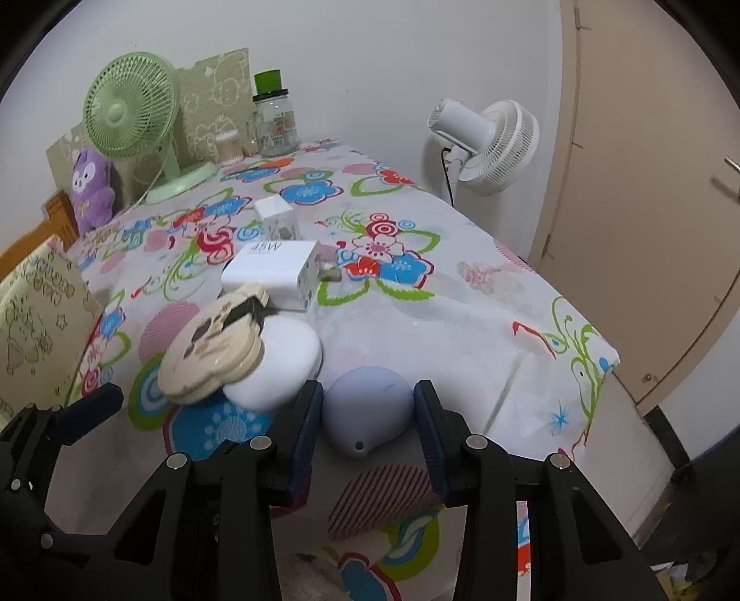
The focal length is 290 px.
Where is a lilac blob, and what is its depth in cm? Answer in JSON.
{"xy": [368, 412], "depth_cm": 10.8}
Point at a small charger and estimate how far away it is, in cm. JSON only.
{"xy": [278, 220], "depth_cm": 19.1}
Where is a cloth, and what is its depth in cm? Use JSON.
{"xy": [463, 333], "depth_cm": 14.6}
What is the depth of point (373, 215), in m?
0.252
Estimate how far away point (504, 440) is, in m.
0.107
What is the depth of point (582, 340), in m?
0.138
